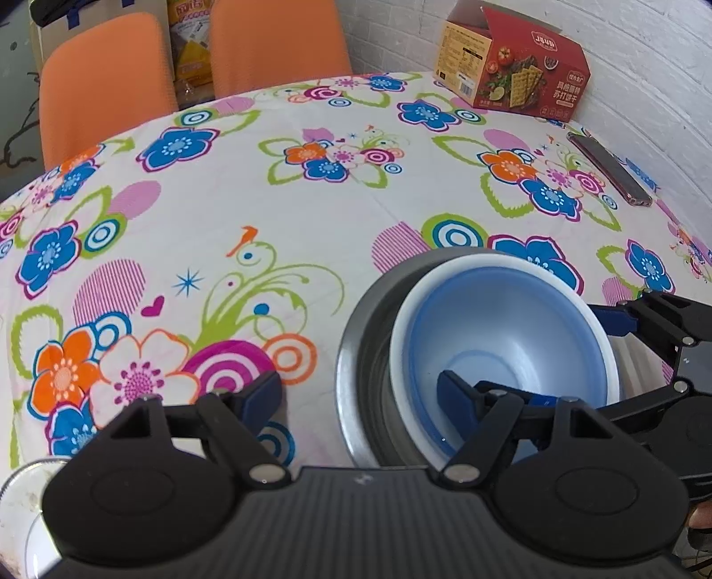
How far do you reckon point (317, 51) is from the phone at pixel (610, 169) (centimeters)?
roughly 72.2 cm
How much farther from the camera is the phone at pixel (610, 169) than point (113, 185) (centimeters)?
Around 11.4 cm, I think.
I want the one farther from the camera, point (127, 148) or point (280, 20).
Point (280, 20) is the farther one.
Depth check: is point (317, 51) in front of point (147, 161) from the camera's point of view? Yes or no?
No.
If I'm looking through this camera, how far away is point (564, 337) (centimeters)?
It's about 14.2 cm away.
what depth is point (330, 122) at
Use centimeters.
Around 30.3 cm.
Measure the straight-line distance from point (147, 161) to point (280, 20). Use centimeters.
Roughly 63.1 cm in a straight line.
